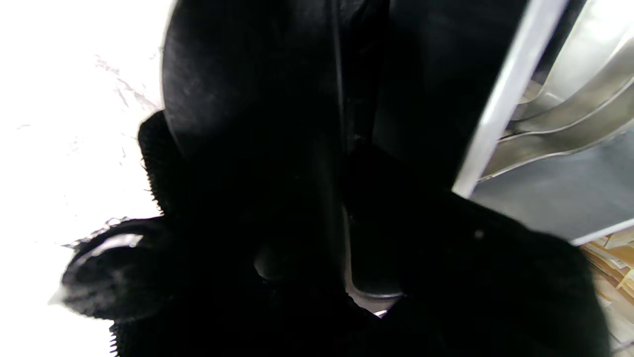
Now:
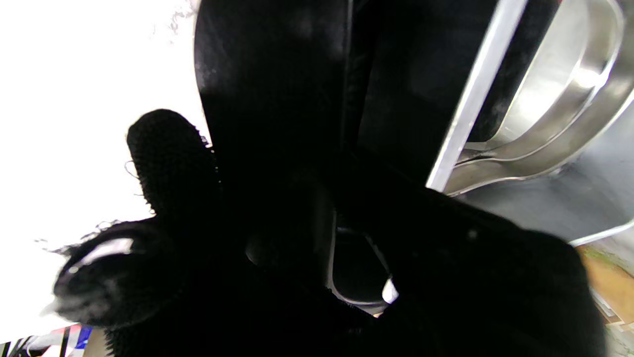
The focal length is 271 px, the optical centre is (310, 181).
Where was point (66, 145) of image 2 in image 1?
[43, 286]
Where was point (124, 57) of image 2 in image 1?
[90, 188]
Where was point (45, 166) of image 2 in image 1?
[25, 309]
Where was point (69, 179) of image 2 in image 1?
[56, 315]
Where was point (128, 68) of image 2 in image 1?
[98, 199]
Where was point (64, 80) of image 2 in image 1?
[19, 226]
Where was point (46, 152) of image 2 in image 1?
[21, 297]
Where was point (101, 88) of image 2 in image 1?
[69, 225]
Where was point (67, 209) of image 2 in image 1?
[63, 340]
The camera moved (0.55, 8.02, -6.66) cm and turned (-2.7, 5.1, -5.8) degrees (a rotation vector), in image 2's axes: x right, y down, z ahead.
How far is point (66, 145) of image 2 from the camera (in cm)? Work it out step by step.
In image 1: (43, 286)
Lens distortion: small
With the camera's turn undone = (43, 286) rotated by (2.7, -5.1, 5.8) degrees = (-14, 250)
Shift in y = 250 − 145 = 105 px
Pixels from centre = 250 − 181 = 69 px
Depth = (focal length × move down − pixels from centre × move ahead) ÷ shift = (271 × 8.02 − 69 × (-6.66)) ÷ 105 = (2173.42 − (-459.54)) ÷ 105 = 2632.96 ÷ 105 = 25.1 cm
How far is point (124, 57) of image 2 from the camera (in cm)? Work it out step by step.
In image 1: (90, 188)
Lens distortion: small
With the camera's turn undone = (90, 188) rotated by (2.7, -5.1, 5.8) degrees = (47, 150)
Shift in y = 150 − 57 = 93 px
Pixels from centre = 150 − 181 = -31 px
Depth = (focal length × move down − pixels from centre × move ahead) ÷ shift = (271 × 8.02 − (-31) × (-6.66)) ÷ 93 = (2173.42 − 206.46) ÷ 93 = 1966.96 ÷ 93 = 21.2 cm
